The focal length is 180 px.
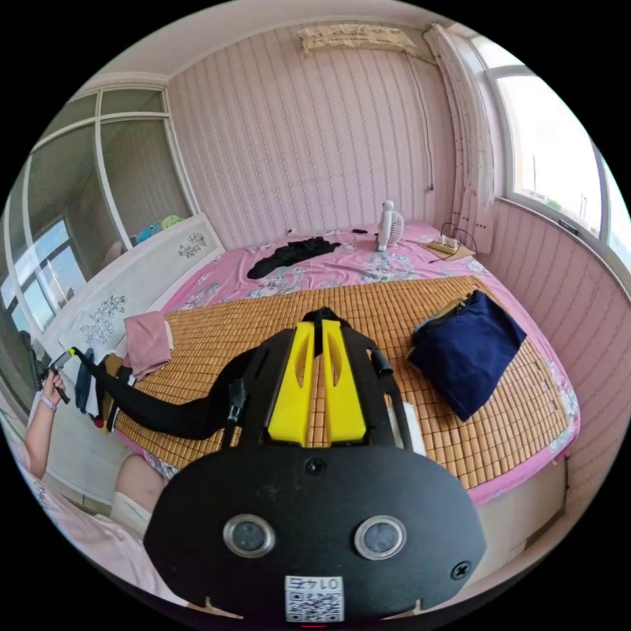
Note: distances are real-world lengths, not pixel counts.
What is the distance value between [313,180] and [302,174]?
107mm

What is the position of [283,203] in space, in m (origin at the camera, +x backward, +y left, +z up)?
(-1.481, 0.305, 1.093)

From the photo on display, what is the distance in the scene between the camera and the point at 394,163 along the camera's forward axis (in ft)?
3.769

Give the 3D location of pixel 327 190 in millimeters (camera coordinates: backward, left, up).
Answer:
(-1387, -92, 1156)

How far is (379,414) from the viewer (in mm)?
62

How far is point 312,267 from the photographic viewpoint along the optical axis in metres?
1.037

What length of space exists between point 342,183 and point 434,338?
1.553 metres

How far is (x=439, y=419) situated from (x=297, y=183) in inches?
71.83

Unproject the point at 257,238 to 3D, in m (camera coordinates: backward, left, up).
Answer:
(-1.736, 0.613, 0.858)

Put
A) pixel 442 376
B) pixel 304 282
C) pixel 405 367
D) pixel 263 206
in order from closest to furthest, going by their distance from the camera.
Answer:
pixel 442 376
pixel 405 367
pixel 304 282
pixel 263 206

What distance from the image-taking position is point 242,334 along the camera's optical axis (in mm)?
719

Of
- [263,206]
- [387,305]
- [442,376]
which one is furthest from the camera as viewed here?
[263,206]

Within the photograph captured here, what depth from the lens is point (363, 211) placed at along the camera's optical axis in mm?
1490

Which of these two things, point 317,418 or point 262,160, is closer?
point 317,418

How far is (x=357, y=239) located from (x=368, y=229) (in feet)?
0.758

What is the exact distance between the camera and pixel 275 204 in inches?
58.51

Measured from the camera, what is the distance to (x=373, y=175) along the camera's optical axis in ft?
4.113

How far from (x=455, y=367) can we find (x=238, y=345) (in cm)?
70.6

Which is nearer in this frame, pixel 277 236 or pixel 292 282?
pixel 292 282

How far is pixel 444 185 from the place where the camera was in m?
1.184

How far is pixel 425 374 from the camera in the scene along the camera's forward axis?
42.1 cm

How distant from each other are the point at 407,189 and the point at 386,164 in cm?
29.7
